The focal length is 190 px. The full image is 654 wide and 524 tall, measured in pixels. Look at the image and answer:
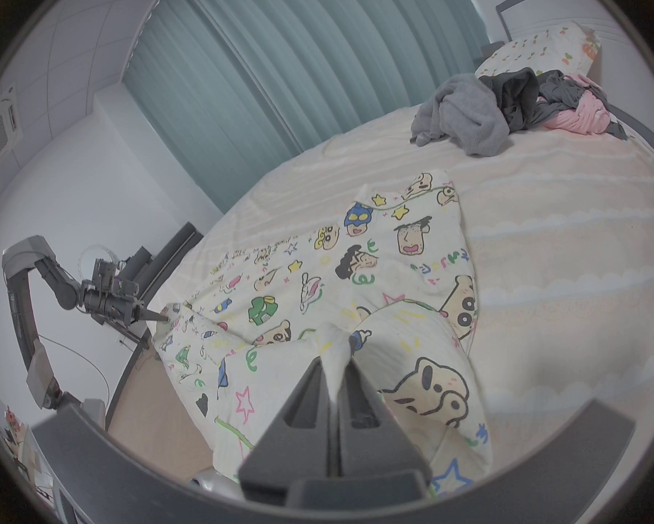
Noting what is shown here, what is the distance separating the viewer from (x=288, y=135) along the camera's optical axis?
142.1 cm

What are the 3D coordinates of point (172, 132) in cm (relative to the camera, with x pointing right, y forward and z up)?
(-183.3, 153.7, 152.4)

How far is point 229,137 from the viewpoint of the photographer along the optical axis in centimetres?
153.5

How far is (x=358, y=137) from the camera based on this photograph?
0.729 m

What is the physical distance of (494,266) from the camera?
4.98 inches

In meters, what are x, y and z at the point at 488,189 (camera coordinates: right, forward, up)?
(0.198, 0.176, 0.088)

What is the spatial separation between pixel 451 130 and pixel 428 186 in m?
0.169

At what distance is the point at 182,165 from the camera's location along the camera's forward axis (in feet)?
6.271

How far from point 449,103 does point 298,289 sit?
0.421 metres

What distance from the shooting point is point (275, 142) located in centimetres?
149.4

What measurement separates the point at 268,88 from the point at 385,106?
0.945 meters

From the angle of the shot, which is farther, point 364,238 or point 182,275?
point 182,275

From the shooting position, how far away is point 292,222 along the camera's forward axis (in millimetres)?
400

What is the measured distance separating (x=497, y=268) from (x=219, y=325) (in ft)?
1.154

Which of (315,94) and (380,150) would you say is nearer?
(380,150)

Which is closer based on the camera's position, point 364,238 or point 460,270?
point 460,270

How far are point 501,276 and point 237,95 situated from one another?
80.33 inches

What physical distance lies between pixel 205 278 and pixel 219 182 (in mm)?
2111

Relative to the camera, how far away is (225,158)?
68.55 inches

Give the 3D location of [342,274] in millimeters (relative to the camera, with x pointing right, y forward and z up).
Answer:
(17, 209, -14)

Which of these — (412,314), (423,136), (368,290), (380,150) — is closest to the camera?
(412,314)

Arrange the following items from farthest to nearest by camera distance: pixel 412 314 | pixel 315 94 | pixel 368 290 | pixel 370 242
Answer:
pixel 315 94, pixel 370 242, pixel 368 290, pixel 412 314

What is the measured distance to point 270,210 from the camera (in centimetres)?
56.3
